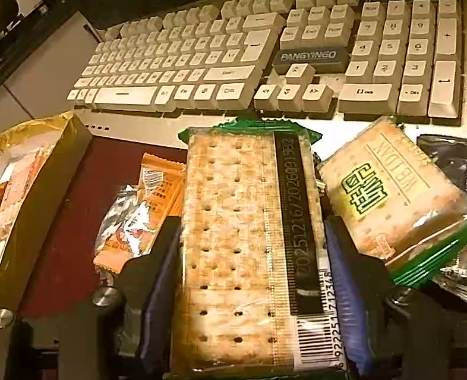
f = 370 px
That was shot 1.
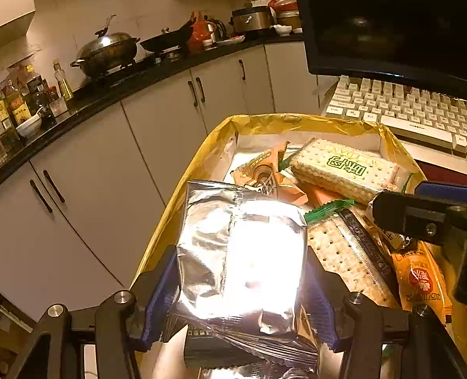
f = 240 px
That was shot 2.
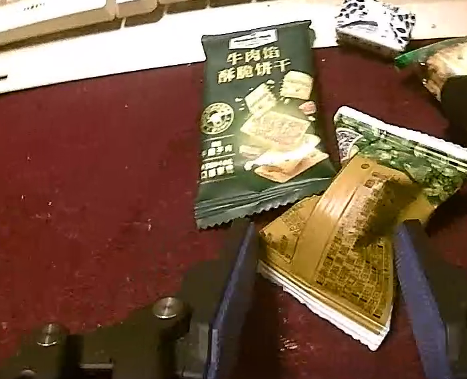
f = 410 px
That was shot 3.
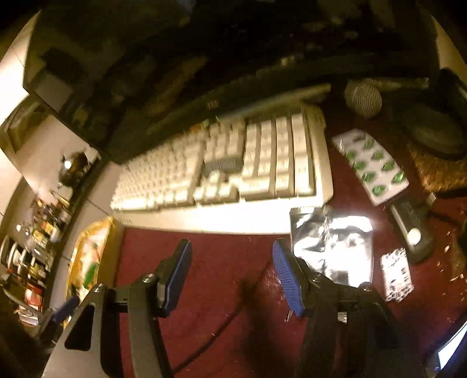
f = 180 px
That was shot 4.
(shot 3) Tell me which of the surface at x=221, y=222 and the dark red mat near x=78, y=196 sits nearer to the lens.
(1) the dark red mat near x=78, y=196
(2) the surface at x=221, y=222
(2) the surface at x=221, y=222
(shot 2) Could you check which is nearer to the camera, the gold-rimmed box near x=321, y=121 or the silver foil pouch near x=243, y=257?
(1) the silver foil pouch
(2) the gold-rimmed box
(1) the silver foil pouch
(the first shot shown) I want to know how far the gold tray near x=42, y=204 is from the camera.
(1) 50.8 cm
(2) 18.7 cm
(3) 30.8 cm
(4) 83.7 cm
(3) 30.8 cm
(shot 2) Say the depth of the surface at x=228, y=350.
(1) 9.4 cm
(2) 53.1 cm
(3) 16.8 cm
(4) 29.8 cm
(1) 9.4 cm
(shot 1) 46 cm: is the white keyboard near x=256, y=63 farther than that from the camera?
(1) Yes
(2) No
(2) No
